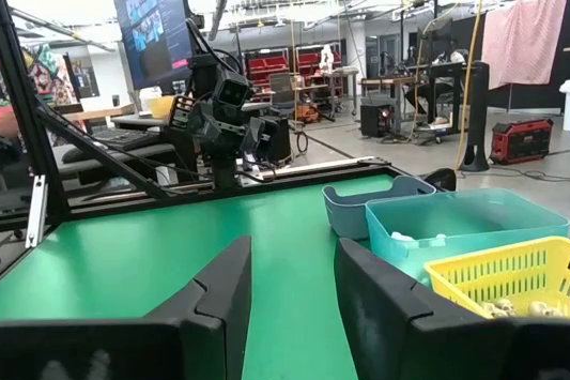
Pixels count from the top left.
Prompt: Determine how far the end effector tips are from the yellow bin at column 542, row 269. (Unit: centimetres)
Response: 34.9 centimetres.

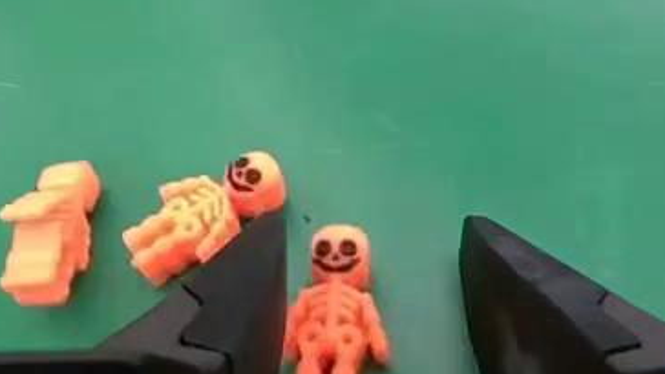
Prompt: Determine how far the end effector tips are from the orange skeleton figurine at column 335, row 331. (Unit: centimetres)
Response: 1.7 centimetres.

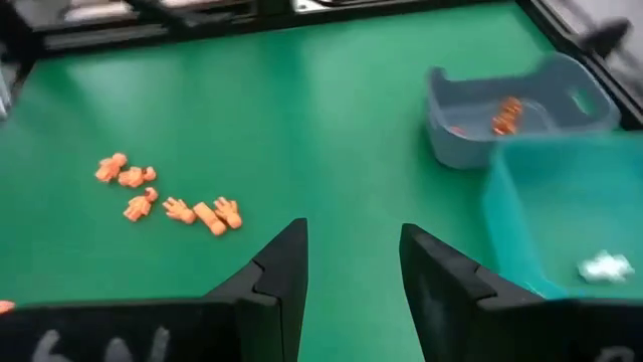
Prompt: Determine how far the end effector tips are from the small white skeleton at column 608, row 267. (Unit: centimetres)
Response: 26.8 centimetres.

